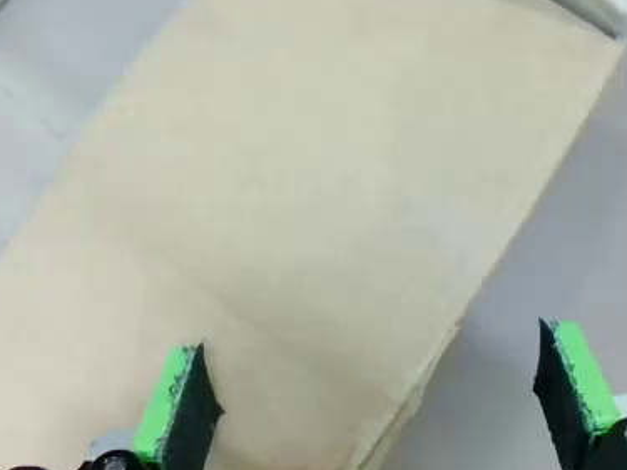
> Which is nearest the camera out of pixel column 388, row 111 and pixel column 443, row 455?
It's pixel column 388, row 111.
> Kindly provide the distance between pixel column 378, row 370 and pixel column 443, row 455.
Approximately 12.7 cm.
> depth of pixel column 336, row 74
The depth is 16.7 cm.
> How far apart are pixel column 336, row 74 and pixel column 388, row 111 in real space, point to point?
My estimate is 1.9 cm.
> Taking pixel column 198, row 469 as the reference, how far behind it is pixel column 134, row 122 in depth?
That's about 4.9 cm.
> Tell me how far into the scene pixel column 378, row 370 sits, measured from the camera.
14.9 cm or so.
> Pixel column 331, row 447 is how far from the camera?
Its depth is about 14.7 cm.
